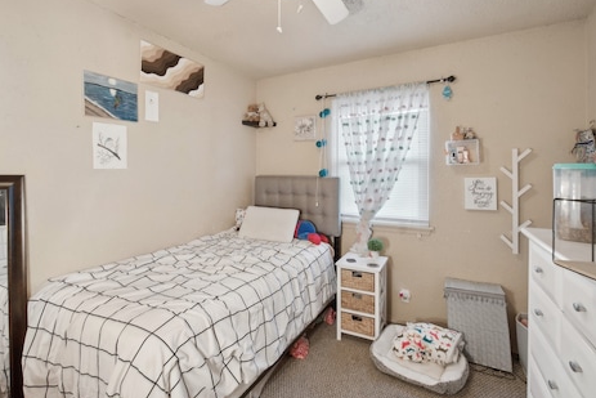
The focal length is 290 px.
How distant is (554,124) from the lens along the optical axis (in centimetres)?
217

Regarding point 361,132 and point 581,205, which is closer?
point 581,205

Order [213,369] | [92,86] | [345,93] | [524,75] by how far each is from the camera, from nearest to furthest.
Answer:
[213,369] → [92,86] → [524,75] → [345,93]

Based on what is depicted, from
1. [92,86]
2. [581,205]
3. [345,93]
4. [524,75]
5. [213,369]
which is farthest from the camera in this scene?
[345,93]

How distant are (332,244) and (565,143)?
80.5 inches

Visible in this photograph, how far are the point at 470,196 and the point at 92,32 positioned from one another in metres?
3.11

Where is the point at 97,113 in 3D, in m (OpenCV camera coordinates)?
(-1.37, -0.59, 1.89)

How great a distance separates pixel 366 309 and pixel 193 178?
1.91 meters

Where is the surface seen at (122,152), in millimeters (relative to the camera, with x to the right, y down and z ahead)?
(-1291, -353, 2067)

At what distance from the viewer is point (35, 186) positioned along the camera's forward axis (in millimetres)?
1641

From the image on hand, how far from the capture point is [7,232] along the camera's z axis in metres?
1.55

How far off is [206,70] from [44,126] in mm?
1455

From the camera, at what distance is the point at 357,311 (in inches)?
98.3

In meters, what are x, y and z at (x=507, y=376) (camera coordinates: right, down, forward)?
(1.45, 1.21, 2.11)

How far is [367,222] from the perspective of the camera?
282 cm

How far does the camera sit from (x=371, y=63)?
2739mm

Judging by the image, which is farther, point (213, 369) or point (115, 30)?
point (115, 30)

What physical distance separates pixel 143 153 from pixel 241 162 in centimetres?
117

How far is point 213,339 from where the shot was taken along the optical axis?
1.43 metres

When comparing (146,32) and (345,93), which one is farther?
(345,93)

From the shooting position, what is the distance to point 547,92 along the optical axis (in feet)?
7.10

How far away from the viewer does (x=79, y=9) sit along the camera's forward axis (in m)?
1.73

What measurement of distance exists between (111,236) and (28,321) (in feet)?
2.01
